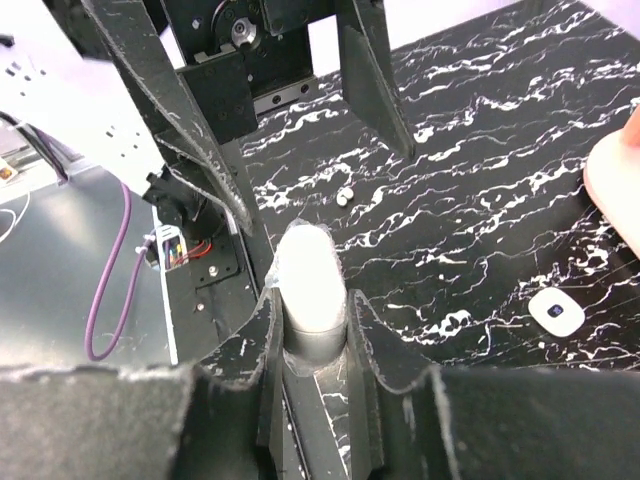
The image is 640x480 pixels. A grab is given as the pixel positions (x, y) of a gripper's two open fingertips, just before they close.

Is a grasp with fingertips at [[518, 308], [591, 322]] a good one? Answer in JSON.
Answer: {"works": true}

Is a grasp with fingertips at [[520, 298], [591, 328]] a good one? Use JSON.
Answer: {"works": true}

